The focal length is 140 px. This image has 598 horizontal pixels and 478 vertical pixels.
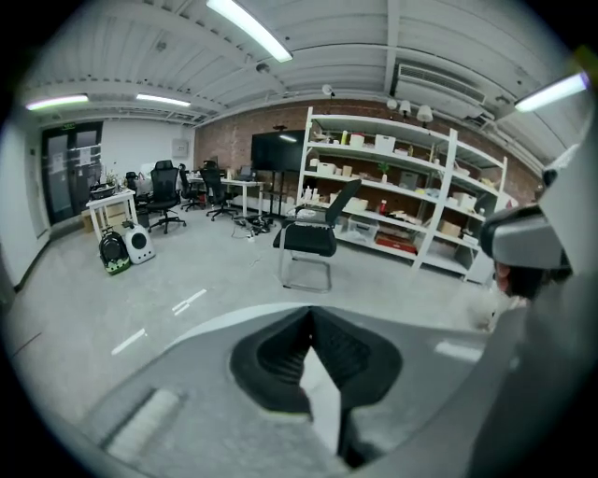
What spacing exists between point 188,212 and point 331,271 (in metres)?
3.473

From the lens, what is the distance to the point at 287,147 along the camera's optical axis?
217.4 cm

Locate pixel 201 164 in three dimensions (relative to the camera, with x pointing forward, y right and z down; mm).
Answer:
(3779, -3413, -2407)

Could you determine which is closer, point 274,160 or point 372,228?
point 372,228

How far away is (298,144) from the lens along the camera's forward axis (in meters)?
2.078

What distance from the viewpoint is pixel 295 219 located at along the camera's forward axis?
996 millimetres

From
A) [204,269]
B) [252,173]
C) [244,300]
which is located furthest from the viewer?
[252,173]

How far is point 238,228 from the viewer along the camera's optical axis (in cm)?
235.2

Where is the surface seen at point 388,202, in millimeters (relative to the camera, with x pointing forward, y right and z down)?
(2225, 1463, -613)

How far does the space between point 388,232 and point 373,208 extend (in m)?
0.530

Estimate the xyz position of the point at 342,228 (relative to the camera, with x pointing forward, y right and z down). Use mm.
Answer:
(2318, 638, -149)

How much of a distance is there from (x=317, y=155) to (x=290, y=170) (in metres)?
0.585

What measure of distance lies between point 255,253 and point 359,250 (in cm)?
153.3

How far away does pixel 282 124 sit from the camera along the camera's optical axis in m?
2.498

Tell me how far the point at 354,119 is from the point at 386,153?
0.635m

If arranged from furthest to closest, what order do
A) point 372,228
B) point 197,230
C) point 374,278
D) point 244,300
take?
point 197,230
point 372,228
point 374,278
point 244,300

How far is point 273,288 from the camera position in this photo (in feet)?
4.060

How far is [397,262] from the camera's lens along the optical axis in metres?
1.916

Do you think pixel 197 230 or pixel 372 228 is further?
pixel 197 230

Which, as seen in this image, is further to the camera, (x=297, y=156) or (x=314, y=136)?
(x=297, y=156)

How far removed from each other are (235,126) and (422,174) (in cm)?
432.0

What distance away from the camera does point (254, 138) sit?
2348 mm

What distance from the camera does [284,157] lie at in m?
2.254
